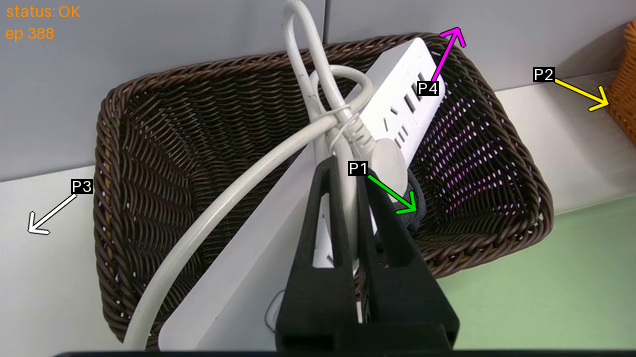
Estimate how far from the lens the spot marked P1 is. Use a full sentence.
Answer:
The estimated depth of the spot marked P1 from the camera is 25.6 cm.
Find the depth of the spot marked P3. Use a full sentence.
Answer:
Measured from the camera, the spot marked P3 is 29.9 cm away.
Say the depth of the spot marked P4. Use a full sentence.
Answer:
The spot marked P4 lies at roughly 29.8 cm from the camera.
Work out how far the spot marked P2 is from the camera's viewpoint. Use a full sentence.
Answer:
The distance from the camera to the spot marked P2 is 39.4 cm.
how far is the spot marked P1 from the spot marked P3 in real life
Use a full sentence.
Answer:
The actual distance between the spot marked P3 and the spot marked P1 is close to 35.2 cm.
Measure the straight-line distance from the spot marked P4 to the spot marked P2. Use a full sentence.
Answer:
The spot marked P4 and the spot marked P2 sit about 25.0 cm from each other.
